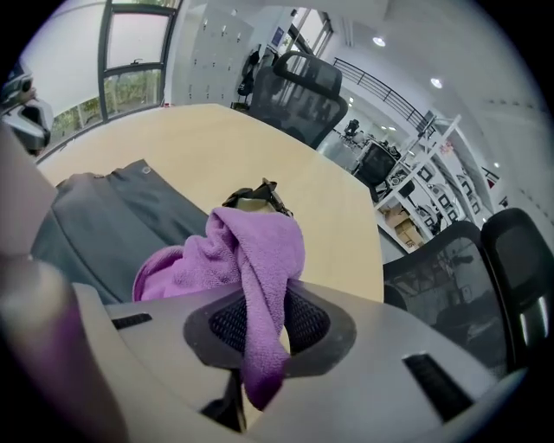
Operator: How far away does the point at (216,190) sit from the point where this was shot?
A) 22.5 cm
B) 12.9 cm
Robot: A
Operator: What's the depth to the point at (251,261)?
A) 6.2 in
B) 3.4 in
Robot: B
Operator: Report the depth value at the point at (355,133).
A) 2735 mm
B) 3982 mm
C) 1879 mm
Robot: B
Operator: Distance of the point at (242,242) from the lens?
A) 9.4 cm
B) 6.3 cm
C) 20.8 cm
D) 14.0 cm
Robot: A
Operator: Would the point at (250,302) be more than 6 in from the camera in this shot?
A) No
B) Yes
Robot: A
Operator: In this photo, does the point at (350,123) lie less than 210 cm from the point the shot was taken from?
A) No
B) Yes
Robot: A
